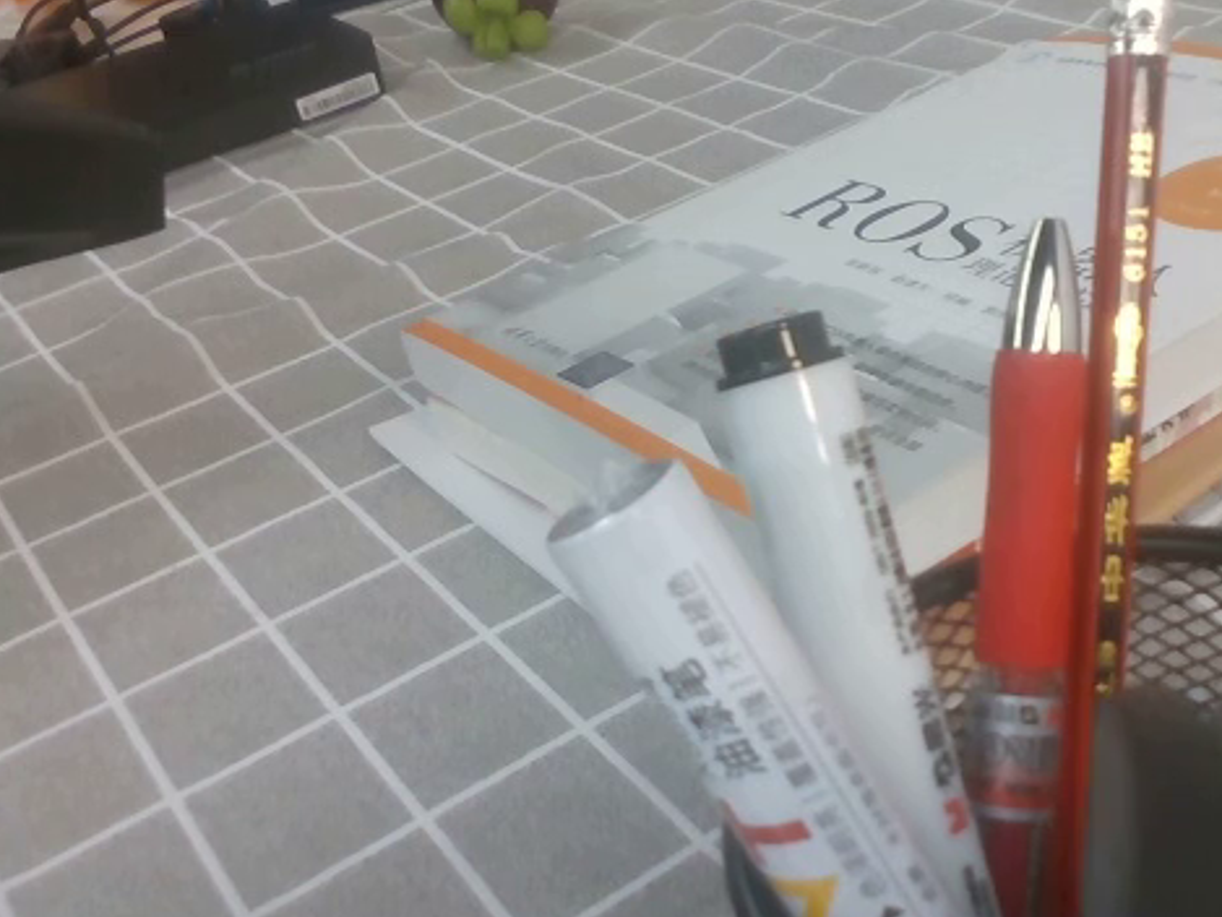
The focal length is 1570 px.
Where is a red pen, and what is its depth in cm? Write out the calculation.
Pixel: (1022, 639)
Edge pixels: (977, 595), (1068, 602)
Span in pixels = sqrt((1068 - 977)**2 + (602 - 595)**2) = 91 px
Physical span ~ 1.1 cm
Distance from the camera = focal length * physical span / span in pixels = 1570 * 1.1 / 91 = 19.0 cm
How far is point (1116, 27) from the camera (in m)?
0.19
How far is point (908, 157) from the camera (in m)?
0.47
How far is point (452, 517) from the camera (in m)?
0.42
